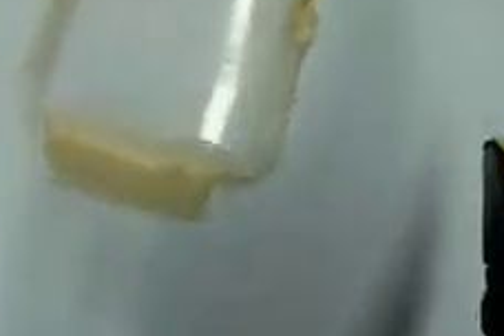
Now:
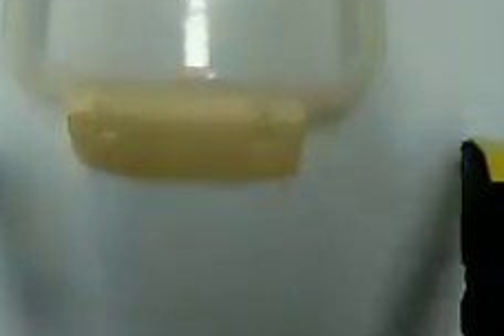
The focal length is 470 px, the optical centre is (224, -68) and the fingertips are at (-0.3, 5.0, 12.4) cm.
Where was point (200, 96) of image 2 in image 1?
[140, 144]
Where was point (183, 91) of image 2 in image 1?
[130, 139]
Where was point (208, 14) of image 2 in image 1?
[169, 86]
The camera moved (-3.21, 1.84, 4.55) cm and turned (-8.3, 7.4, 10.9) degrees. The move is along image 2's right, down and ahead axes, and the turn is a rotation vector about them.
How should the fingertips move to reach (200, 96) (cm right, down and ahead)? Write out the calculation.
Same point in image 1: (140, 144)
Lens distortion: significant, but it mostly cancels in the depth
With the camera's turn undone = (140, 144) rotated by (8.3, -7.4, -10.9) degrees = (117, 88)
Disparity in x = 117 - 200 = -83 px
Pixels from centre = 117 - 224 = -107 px
Depth = (focal length * move right - pixels from centre * move ahead) / disparity = (470 * (-3.21) - (-107) * 4.55) / (-83) = (-1508.7 - (-486.85)) / (-83) = -1021.85 / (-83) = 12.3 cm
Right of the camera: about -0.7 cm
Down from the camera: about 4.5 cm
Offset = (right, down, depth) - fingertips = (-0.7, 4.5, 12.3) - (-0.3, 5.0, 12.4) = (-0.4, -0.5, -0.1) cm
Between the fingers? yes
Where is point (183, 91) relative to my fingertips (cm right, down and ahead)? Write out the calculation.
Same point in image 1: (130, 139)
Lens distortion: significant, but it mostly cancels in the depth
With the camera's turn undone = (130, 139) rotated by (8.3, -7.4, -10.9) degrees = (106, 86)
Disparity in x = 106 - 183 = -77 px
Pixels from centre = 106 - 224 = -118 px
Depth = (focal length * move right - pixels from centre * move ahead) / disparity = (470 * (-3.21) - (-118) * 4.55) / (-77) = (-1508.7 - (-536.9)) / (-77) = -971.8 / (-77) = 12.6 cm
Right of the camera = (x - centre x) * depth / focal length = (183 - 224) * 12.6 / 470 = -1.1 cm
Down from the camera = (y - centre y) * depth / focal length = (91 - (-68)) * 12.6 / 470 = 4.3 cm
Offset = (right, down, depth) - fingertips = (-1.1, 4.3, 12.6) - (-0.3, 5.0, 12.4) = (-0.8, -0.7, 0.2) cm
Between the fingers? yes
